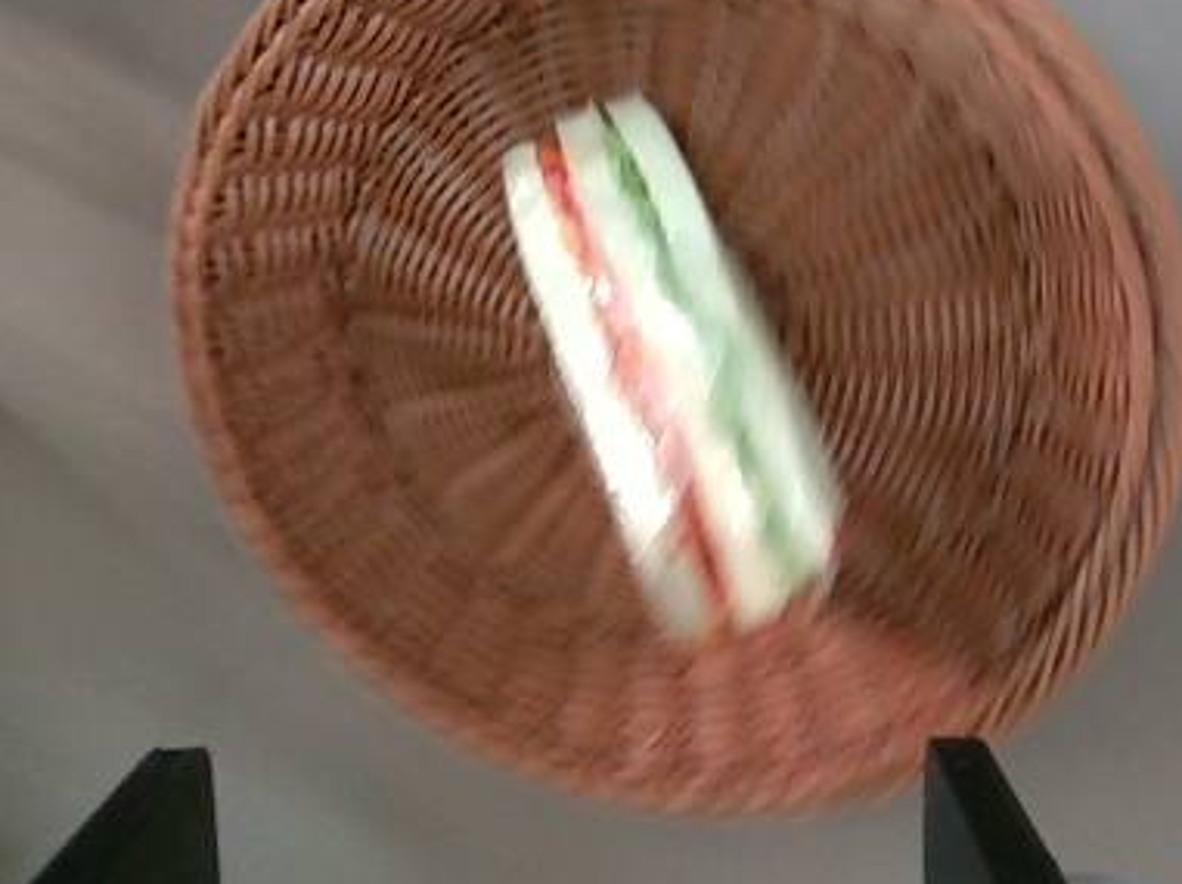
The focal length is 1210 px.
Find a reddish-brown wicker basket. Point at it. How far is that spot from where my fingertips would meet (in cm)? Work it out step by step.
Where the fingertips would meet: at (561, 702), depth ≈ 16.3 cm
Reddish-brown wicker basket: at (922, 162), depth ≈ 34.1 cm
Ahead = object depth - fingertip depth = 34.1 - 16.3 = 17.8 cm
Right of the fingertips ≈ 8.9 cm
Down from the fingertips ≈ -9.6 cm
Straight-line distance = √(ahead² + right² + down²) = √(17.8² + 8.9² + (-9.6)²) = 22.1 cm
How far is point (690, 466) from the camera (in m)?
0.309
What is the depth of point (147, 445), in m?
0.450
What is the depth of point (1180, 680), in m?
0.390
